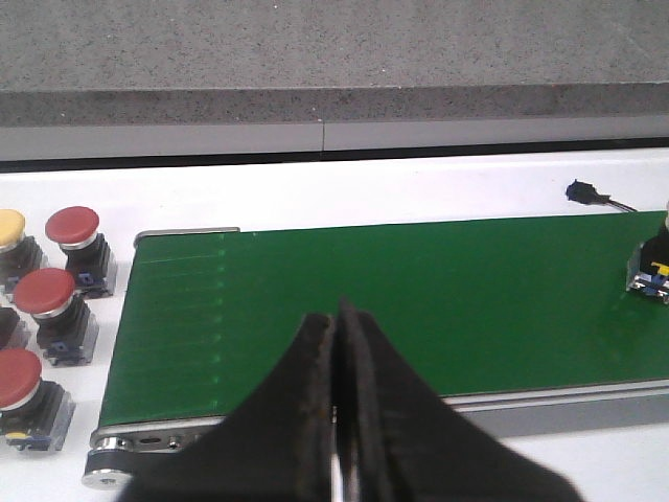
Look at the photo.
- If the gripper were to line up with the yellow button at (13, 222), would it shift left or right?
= left
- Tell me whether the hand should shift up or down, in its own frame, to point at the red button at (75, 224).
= down
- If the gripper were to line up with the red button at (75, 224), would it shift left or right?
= left
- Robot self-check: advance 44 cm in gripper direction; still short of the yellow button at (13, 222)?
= No.
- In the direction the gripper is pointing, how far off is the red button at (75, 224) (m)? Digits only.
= 0.278
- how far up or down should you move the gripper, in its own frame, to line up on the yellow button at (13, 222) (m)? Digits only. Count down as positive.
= 0.061
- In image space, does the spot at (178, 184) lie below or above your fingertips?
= Above.
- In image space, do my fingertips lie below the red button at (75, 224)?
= Yes.
